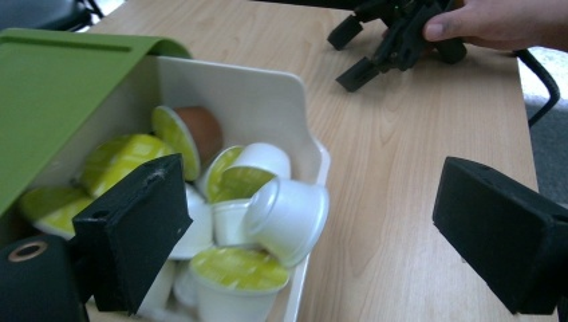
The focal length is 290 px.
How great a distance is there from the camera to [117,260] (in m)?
0.062

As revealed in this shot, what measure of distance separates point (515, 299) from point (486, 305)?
0.546 feet

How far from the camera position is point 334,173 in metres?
0.266

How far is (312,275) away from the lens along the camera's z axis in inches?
8.37

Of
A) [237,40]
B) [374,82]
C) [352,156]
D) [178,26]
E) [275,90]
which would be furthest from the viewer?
[178,26]

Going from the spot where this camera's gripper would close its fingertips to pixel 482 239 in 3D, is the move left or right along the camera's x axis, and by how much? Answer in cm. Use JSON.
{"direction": "right", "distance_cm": 4.1}

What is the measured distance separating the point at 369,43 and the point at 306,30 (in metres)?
0.092

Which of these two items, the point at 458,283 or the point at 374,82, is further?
the point at 374,82

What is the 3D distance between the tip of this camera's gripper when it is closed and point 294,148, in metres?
0.107

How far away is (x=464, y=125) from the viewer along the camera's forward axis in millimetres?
286

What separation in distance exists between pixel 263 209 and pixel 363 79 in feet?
0.666

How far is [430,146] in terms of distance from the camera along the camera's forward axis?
27.5 cm

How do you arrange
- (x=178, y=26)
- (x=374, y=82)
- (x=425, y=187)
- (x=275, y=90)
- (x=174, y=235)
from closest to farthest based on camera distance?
(x=174, y=235)
(x=275, y=90)
(x=425, y=187)
(x=374, y=82)
(x=178, y=26)

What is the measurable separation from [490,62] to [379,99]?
0.486ft

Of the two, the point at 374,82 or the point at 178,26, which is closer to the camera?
the point at 374,82

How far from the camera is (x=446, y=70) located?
1.102 feet

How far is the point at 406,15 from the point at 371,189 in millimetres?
170

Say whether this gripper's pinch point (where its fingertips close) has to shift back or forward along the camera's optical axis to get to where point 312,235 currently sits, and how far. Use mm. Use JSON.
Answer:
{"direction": "forward", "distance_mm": 52}

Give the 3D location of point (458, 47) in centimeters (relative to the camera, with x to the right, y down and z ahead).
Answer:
(19.6, -12.6, 32.0)

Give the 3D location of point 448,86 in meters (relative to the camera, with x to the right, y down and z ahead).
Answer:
(0.184, -0.082, 0.320)

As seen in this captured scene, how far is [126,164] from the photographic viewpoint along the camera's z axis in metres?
0.194

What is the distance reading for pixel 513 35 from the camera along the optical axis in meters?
0.291

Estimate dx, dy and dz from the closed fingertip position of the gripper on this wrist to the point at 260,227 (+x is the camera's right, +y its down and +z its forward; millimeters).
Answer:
(-24, 33, 59)

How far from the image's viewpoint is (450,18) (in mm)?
271

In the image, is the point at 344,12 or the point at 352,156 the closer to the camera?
the point at 352,156

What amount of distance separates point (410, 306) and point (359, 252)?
0.156 feet

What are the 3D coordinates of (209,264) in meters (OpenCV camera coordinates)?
(-0.041, 0.059, 0.162)
